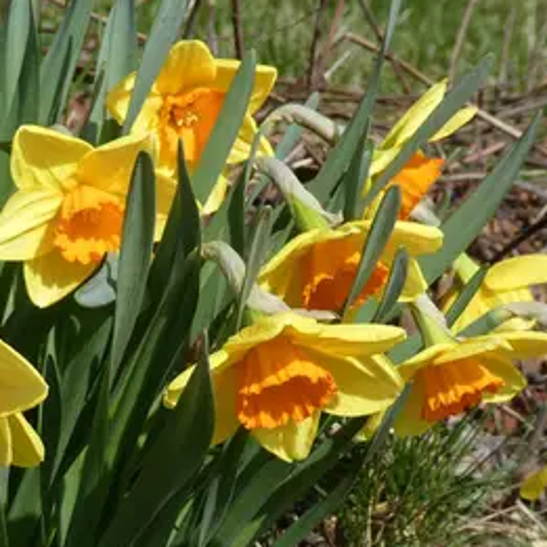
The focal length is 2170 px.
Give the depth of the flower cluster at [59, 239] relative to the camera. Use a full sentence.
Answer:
The flower cluster at [59, 239] appears at a camera distance of 0.664 m.
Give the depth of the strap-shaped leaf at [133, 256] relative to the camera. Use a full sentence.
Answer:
The strap-shaped leaf at [133, 256] appears at a camera distance of 0.646 m.
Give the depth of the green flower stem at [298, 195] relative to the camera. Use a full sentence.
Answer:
The green flower stem at [298, 195] appears at a camera distance of 0.679 m.
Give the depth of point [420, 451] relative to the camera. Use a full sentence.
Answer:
Point [420, 451] appears at a camera distance of 0.907 m.
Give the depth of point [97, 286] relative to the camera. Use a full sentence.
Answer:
Point [97, 286] appears at a camera distance of 0.676 m.
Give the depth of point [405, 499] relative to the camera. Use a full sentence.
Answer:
Point [405, 499] appears at a camera distance of 0.912 m.
